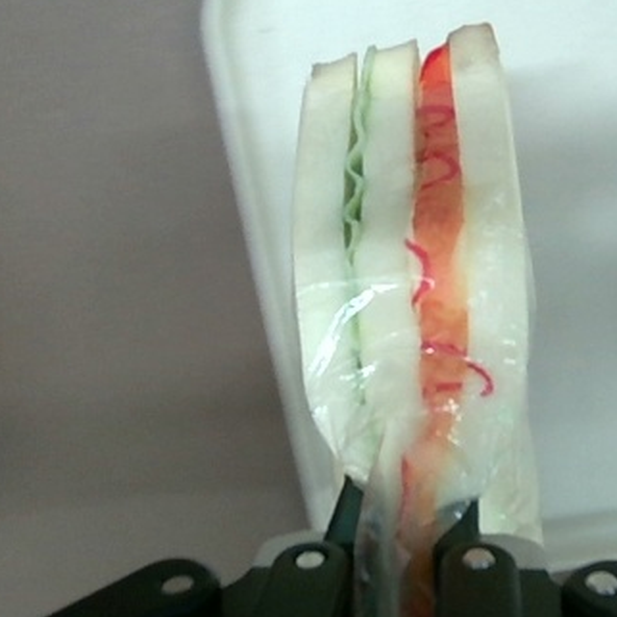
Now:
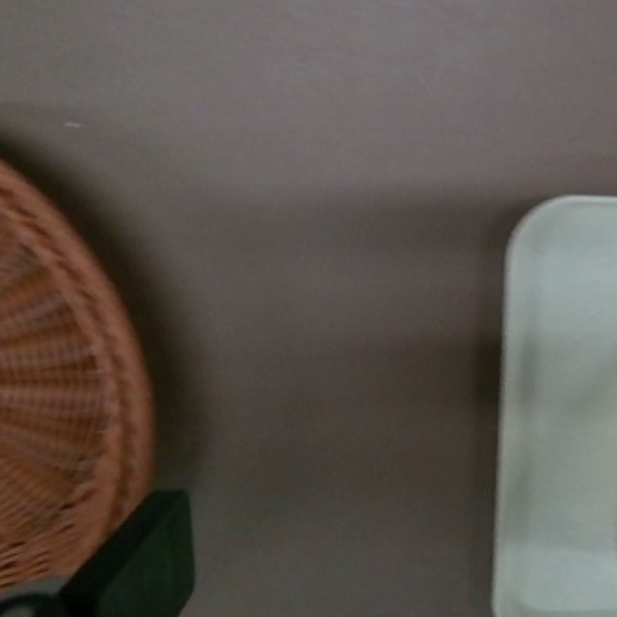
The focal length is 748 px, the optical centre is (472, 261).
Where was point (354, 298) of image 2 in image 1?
[27, 148]
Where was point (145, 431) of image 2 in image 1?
out of view
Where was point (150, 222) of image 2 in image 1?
out of view
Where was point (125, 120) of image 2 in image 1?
out of view
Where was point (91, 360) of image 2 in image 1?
out of view
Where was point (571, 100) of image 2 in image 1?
out of view
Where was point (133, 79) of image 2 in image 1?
out of view
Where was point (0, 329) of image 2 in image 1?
out of view
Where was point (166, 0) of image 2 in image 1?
out of view
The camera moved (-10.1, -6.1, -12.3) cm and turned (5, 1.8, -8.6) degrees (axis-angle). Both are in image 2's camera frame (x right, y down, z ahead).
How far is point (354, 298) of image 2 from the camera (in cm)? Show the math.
Same point in image 1: (27, 148)
Lens distortion: small
With the camera's turn undone = (27, 148) rotated by (-5, -1.8, 8.6) degrees = (18, 145)
Disparity in x = 18 - 354 = -336 px
Pixels from centre = 18 - 472 = -454 px
Depth = (focal length * move right - pixels from centre * move ahead) / disparity = (748 * (-10.1) - (-454) * (-12.3)) / (-336) = (-7554.8 - 5584.2) / (-336) = -13139 / (-336) = 39.1 cm
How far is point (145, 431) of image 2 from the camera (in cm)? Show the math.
Same point in image 1: out of view, so can't triangulate
Depth ≈ 34.2 cm
